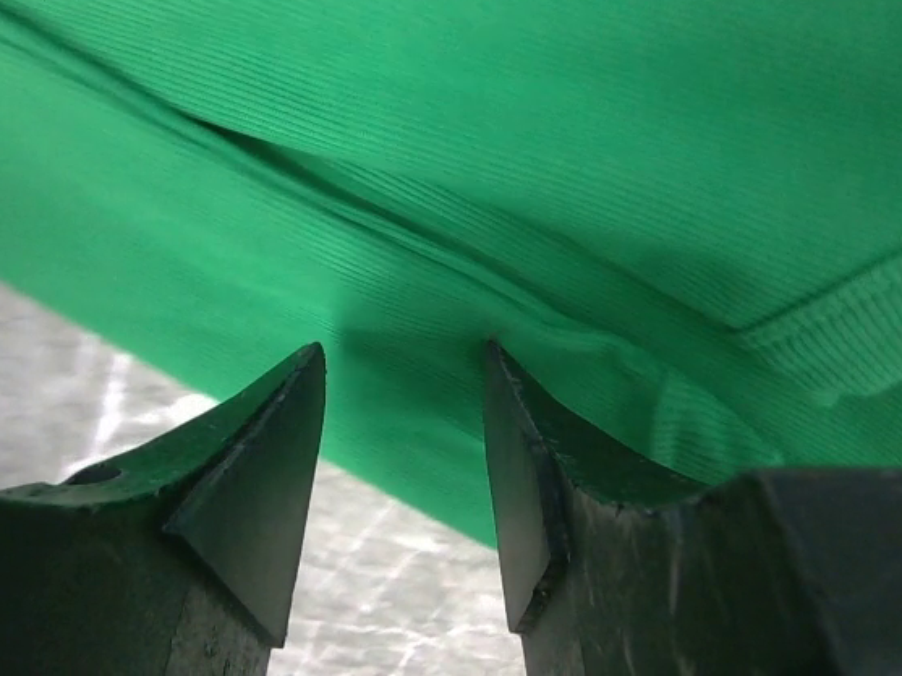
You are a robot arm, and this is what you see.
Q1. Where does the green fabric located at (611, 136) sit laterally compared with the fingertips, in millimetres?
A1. right by 43

